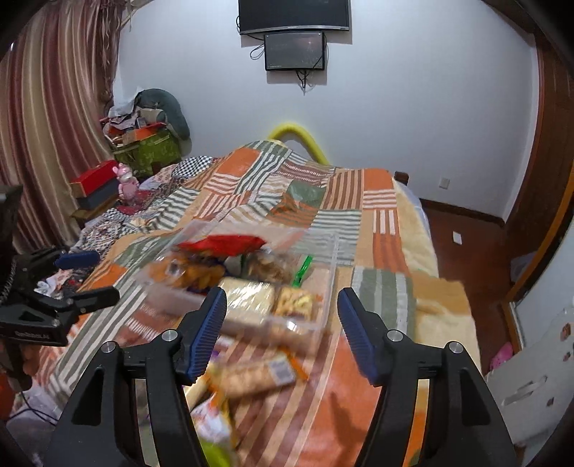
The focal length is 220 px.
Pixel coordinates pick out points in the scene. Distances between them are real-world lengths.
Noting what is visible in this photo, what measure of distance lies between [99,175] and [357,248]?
125.6cm

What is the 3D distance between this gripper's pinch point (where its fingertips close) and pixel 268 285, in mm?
148

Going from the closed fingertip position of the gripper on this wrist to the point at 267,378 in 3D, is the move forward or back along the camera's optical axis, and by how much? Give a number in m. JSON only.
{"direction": "forward", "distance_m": 0.058}

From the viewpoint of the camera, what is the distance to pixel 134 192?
3.262ft

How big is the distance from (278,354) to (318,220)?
413 mm

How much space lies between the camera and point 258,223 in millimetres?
555

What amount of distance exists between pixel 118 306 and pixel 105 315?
0.115 ft

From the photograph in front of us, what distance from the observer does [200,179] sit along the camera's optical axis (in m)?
0.764

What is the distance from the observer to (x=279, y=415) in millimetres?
174

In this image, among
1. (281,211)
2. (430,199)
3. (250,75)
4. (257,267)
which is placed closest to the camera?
(257,267)

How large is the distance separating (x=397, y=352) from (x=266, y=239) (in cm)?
29.0

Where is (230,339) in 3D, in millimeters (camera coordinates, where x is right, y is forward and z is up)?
(-64, 259, -130)

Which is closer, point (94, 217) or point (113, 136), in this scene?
point (94, 217)

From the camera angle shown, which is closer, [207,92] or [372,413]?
[372,413]

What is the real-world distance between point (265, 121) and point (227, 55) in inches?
24.59

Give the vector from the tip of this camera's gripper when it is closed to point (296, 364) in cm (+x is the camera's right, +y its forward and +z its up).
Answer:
(1.7, 9.1, -10.5)

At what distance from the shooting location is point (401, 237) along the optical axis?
1.557 feet

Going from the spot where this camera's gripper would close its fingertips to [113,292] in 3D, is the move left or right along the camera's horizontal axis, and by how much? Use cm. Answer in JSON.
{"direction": "left", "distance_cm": 14.1}

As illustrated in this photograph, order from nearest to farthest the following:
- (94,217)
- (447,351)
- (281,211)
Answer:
(447,351)
(281,211)
(94,217)

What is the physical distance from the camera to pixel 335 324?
268 mm

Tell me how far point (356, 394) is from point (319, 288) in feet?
0.542

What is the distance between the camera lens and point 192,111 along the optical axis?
4.947 ft

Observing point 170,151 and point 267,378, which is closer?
point 267,378

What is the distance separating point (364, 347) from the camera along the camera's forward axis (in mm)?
77

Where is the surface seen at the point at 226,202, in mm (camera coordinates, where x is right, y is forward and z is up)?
(-168, 677, 114)

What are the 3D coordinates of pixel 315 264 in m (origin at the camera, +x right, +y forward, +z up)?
(0.058, 0.357, -0.042)

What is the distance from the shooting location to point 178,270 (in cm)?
25.9
